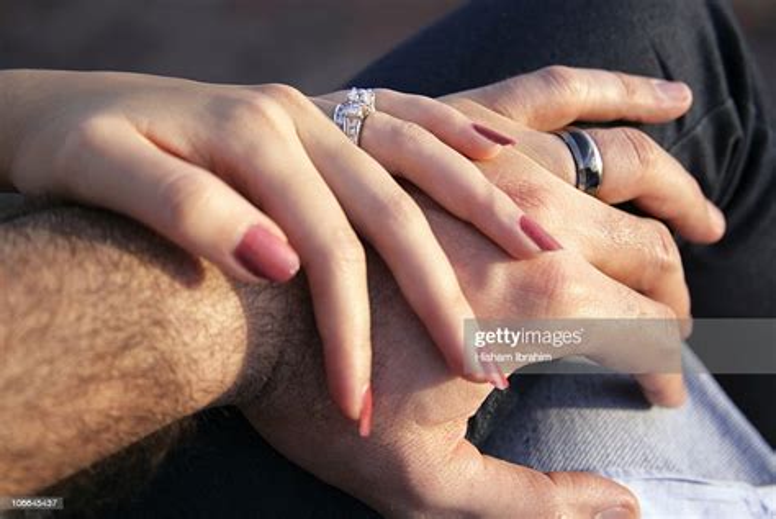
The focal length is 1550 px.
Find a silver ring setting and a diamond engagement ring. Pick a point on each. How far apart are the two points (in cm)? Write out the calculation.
Silver ring setting: pixel (585, 159), depth ≈ 49.5 cm
Diamond engagement ring: pixel (354, 112), depth ≈ 46.8 cm
Gap in the image plane ≈ 7.4 cm
Depth gap = 49.5 - 46.8 = 2.7 cm
Total distance = √(gap in the image plane² + depth gap²) = √(7.4² + 2.7²) = 7.9 cm
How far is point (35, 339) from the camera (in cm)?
40.1
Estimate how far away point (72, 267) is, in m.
0.408
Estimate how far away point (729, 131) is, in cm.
56.2
